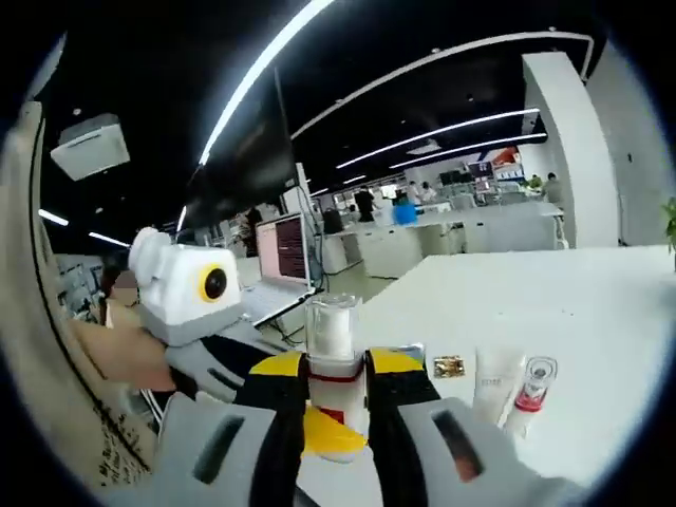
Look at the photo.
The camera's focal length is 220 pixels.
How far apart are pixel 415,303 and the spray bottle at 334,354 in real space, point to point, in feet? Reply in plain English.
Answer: I'd say 2.2 feet.
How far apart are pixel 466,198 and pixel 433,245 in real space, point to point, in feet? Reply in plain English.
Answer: I'd say 3.0 feet.
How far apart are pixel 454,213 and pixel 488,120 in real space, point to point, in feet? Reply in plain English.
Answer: I'd say 9.0 feet.
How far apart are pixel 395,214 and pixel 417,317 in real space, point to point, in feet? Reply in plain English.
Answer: I'd say 8.0 feet.
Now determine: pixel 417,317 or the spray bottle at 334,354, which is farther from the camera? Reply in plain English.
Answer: Pixel 417,317, by depth.
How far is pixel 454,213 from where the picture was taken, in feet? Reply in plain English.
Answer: 8.6 feet.
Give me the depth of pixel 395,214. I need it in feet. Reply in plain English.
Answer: 9.5 feet.
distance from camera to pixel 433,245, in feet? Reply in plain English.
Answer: Around 9.8 feet.
